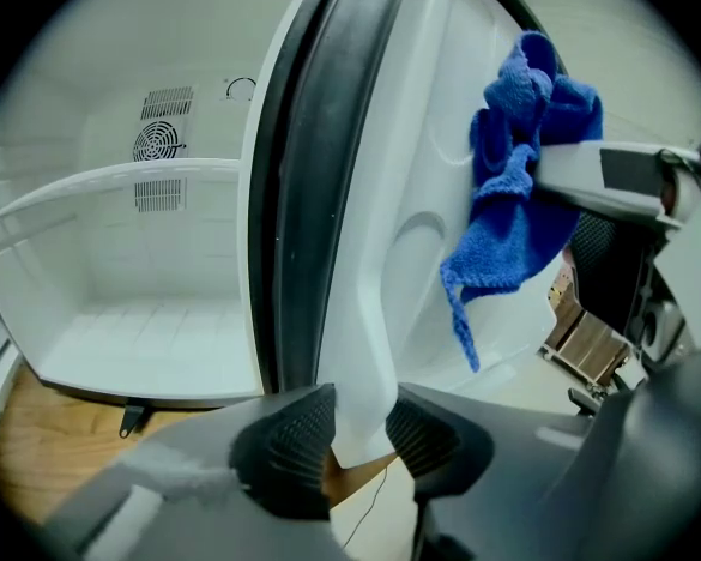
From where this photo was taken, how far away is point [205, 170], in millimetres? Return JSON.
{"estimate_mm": 212}

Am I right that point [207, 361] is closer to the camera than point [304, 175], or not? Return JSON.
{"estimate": false}

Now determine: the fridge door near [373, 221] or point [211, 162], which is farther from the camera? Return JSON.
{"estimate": "point [211, 162]"}

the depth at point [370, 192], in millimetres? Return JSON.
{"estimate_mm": 72}

